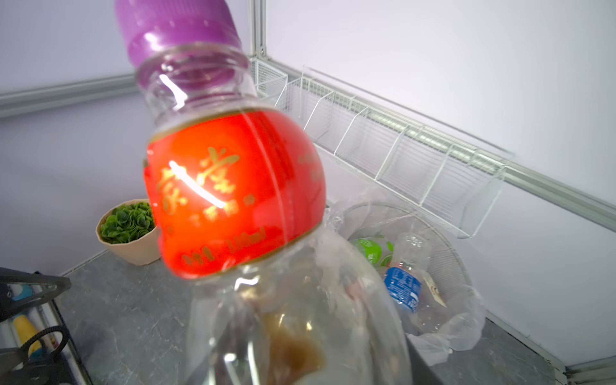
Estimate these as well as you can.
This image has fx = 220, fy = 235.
What distance separates the surface at [498, 176] from the camera?

Approximately 48.2 cm.

Estimate depth: the surface at [304, 42].

It's 62.8 cm away.

I want to know how far the surface at [456, 108] is from the camera.

The depth is 48.1 cm.

What distance separates the surface at [424, 292] from the camera?

Roughly 39.9 cm from the viewpoint.

The surface at [412, 119] — depth?

It's 54.4 cm away.

how far is it the surface at [456, 108] to the surface at [424, 292]

Somewhere around 37.3 cm.

The surface at [106, 70] is how far from the camera?

Depth: 47.0 cm.

